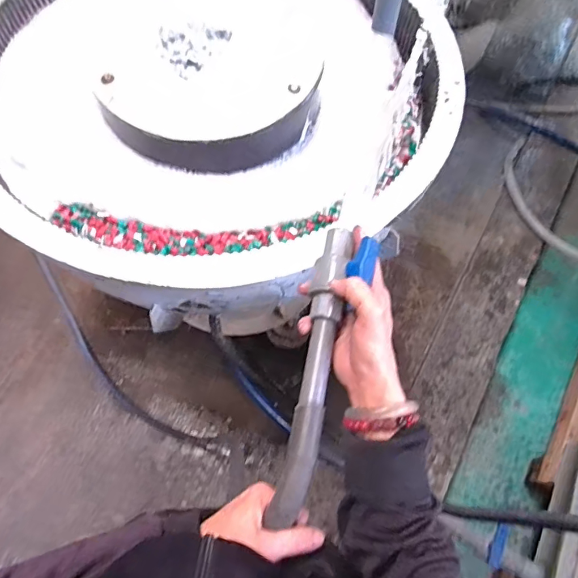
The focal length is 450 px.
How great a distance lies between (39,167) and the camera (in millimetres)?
841

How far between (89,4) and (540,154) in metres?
1.693

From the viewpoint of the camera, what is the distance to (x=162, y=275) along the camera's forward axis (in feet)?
2.215

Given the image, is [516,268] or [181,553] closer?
[181,553]

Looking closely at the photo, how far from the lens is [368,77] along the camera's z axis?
975 millimetres

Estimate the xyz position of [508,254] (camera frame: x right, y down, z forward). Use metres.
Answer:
(0.793, -0.124, 1.638)

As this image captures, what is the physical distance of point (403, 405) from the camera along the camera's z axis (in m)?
0.388

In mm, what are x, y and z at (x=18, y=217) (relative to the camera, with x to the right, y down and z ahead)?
(-428, -113, 719)

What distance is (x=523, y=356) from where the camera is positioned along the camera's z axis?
5.518 feet

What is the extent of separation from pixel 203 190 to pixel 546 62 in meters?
2.107

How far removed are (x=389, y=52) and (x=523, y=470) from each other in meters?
1.361

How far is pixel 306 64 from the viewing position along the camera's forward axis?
858mm

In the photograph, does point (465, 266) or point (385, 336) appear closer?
point (385, 336)

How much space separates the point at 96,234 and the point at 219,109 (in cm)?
31.3

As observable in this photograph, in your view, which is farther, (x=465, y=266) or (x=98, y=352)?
(x=465, y=266)

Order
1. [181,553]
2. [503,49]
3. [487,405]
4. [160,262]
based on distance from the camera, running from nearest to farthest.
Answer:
[181,553] < [160,262] < [487,405] < [503,49]

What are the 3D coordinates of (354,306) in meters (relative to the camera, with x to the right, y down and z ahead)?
(0.056, 0.015, 0.386)

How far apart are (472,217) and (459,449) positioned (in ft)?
2.850

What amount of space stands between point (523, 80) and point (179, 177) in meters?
1.873

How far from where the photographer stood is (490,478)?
4.957ft

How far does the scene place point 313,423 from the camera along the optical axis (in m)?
0.386

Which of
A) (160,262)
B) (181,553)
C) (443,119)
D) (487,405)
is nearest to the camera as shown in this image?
(181,553)

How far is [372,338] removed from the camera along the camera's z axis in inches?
15.01
